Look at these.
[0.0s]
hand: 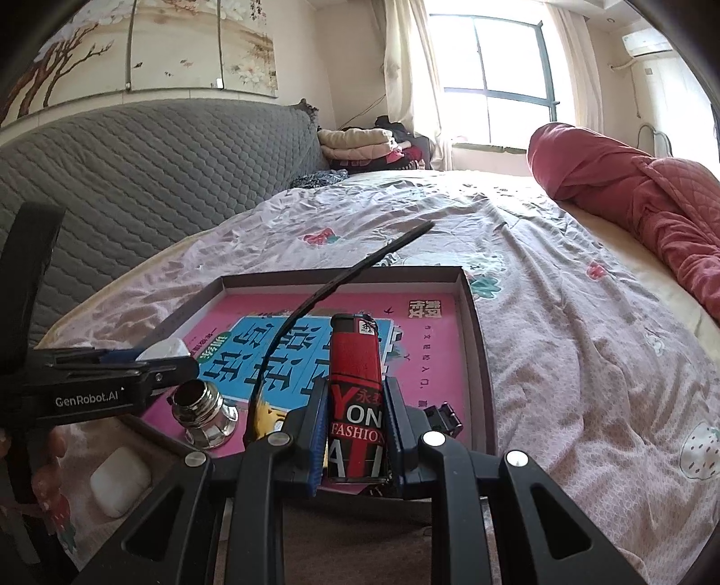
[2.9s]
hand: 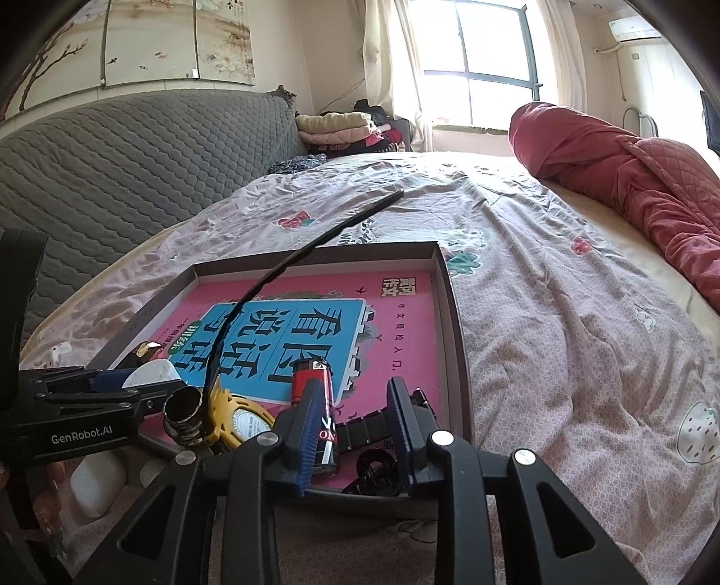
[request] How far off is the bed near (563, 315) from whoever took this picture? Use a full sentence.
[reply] From where the picture was taken, the bed near (563, 315) is about 189 mm away.
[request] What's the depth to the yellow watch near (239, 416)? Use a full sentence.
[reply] The camera is separated from the yellow watch near (239, 416) by 114 mm.
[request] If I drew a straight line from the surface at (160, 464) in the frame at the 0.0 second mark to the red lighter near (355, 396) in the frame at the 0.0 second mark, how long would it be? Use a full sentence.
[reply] The distance of the surface at (160, 464) in the frame at the 0.0 second mark from the red lighter near (355, 396) in the frame at the 0.0 second mark is about 156 mm.
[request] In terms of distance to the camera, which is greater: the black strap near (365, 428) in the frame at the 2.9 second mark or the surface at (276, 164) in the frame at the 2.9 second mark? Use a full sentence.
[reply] In terms of distance to the camera, between the black strap near (365, 428) in the frame at the 2.9 second mark and the surface at (276, 164) in the frame at the 2.9 second mark the larger belongs to the surface at (276, 164) in the frame at the 2.9 second mark.
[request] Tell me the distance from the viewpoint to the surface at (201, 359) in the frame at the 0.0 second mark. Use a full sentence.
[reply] Measured from the camera, the surface at (201, 359) in the frame at the 0.0 second mark is 233 mm away.
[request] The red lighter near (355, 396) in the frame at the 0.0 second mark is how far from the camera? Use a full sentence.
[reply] From where the picture was taken, the red lighter near (355, 396) in the frame at the 0.0 second mark is about 107 mm away.
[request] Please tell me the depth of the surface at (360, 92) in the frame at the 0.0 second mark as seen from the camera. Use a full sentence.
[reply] Relative to the camera, the surface at (360, 92) in the frame at the 0.0 second mark sits at a depth of 2101 mm.
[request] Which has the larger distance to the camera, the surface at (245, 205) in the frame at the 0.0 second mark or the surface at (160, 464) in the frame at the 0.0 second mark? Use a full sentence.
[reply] Comparing how far the surface at (245, 205) in the frame at the 0.0 second mark and the surface at (160, 464) in the frame at the 0.0 second mark are from the camera, the farther is the surface at (245, 205) in the frame at the 0.0 second mark.
